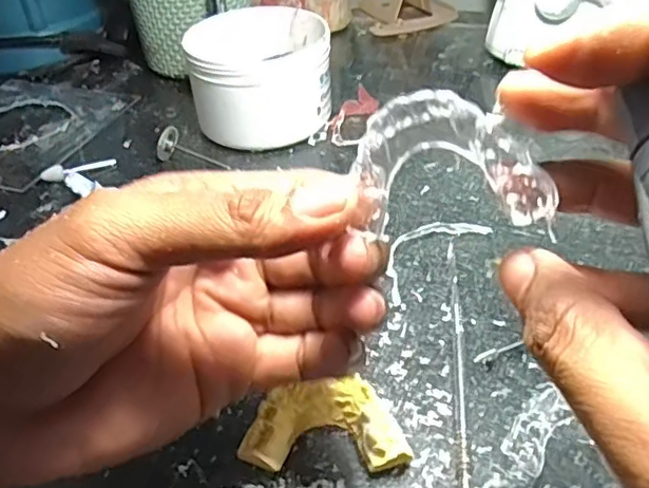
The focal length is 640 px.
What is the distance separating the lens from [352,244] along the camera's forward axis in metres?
0.172

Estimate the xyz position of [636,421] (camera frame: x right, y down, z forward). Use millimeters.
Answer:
(56, 32, 119)

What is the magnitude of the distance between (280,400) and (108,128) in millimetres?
273

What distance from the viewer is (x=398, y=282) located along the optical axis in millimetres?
304

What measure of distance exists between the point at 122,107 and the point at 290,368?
312mm

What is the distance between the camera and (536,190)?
0.162 meters

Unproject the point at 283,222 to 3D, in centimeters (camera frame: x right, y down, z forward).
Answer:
(-1.1, -0.6, 16.8)

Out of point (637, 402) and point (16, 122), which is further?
point (16, 122)

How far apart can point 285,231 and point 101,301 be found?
5.0 centimetres

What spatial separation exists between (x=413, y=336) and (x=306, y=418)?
0.206 ft

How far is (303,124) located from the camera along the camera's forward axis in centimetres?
41.0

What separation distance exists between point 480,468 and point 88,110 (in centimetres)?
36.6

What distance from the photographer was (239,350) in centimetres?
20.8

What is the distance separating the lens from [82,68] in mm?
517

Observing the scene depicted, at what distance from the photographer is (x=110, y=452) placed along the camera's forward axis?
0.623ft

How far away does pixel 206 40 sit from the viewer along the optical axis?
0.401m

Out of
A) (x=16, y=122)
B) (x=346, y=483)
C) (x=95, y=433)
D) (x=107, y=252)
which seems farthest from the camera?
(x=16, y=122)

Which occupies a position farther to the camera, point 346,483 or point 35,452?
point 346,483

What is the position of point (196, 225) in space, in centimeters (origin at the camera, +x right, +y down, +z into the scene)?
(-3.3, -0.5, 16.6)

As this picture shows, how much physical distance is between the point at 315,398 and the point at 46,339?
0.117m

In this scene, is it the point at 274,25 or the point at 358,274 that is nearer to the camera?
the point at 358,274

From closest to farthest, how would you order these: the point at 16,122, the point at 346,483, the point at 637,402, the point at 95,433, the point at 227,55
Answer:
the point at 637,402, the point at 95,433, the point at 346,483, the point at 227,55, the point at 16,122

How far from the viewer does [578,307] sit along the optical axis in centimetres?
13.8
